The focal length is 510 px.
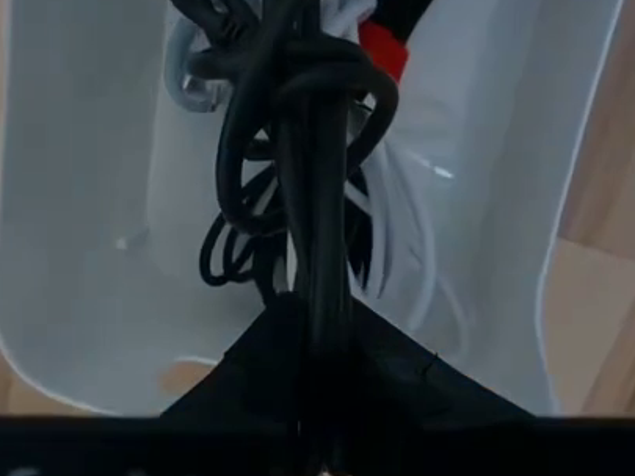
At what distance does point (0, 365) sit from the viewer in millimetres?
217

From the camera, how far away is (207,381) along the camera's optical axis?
0.221 feet

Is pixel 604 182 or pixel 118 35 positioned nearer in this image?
pixel 118 35

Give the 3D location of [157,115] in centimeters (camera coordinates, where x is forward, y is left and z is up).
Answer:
(18.1, 5.9, 4.5)

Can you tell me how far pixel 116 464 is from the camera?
3.3 cm

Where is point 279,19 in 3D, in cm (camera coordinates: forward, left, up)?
(9.9, 0.8, 4.3)

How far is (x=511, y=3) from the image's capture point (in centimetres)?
17.0

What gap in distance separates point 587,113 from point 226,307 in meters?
0.144

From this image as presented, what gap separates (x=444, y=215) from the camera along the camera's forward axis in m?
0.185

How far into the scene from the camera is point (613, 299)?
0.640ft

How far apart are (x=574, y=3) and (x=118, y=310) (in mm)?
191

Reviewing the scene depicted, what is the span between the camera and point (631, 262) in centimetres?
19.2

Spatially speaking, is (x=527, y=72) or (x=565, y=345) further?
(x=565, y=345)

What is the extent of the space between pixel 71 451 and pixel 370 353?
0.052 metres

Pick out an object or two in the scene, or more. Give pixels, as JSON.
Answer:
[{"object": "tray", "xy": [87, 263]}, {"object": "red tie", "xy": [386, 55]}, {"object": "white cable", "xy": [397, 254]}]

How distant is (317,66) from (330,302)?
0.047 metres

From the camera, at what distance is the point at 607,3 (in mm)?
167
